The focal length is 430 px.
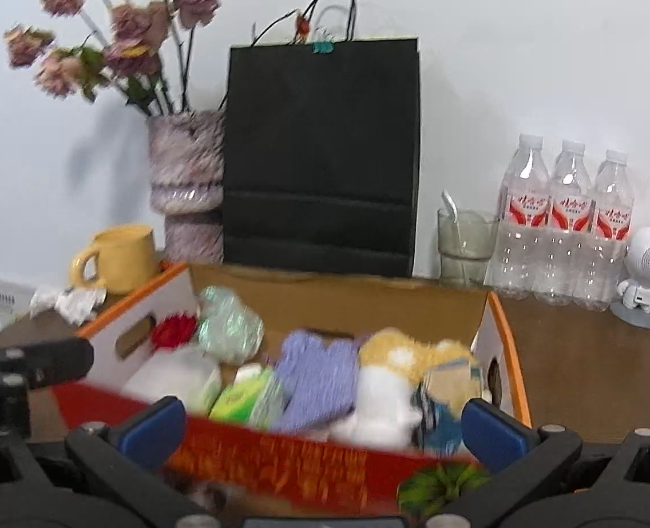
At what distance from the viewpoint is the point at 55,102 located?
76.4 centimetres

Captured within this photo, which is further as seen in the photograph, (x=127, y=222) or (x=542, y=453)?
(x=127, y=222)

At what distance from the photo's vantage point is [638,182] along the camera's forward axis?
0.489 metres

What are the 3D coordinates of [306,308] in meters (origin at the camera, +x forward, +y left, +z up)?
(0.445, 0.020, -0.047)

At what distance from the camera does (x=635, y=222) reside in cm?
50.5

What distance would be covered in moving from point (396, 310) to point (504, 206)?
0.780 ft

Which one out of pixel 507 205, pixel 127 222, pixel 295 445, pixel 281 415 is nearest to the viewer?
pixel 295 445

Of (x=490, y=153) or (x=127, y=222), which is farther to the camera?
(x=127, y=222)

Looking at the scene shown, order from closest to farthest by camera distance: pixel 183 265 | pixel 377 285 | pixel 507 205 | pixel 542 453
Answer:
pixel 542 453, pixel 377 285, pixel 183 265, pixel 507 205

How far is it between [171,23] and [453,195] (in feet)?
1.486

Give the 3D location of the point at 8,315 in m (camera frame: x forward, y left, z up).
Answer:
(1.061, 0.995, -0.138)

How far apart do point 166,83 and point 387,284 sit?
395mm

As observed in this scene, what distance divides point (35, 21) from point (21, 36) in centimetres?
39.6

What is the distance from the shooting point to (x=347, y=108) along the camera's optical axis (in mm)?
491

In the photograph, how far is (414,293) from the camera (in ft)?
1.348

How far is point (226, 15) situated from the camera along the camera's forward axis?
598mm

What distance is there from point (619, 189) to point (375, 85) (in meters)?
0.349

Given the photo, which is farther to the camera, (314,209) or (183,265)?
(314,209)

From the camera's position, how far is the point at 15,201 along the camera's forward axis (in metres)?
0.902

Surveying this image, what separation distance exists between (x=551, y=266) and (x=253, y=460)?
1.575 feet

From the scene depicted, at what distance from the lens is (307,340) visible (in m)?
0.380

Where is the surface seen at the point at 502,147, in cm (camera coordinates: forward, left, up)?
(54.9, -24.7, 16.8)

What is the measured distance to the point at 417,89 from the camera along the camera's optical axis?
44.9 cm
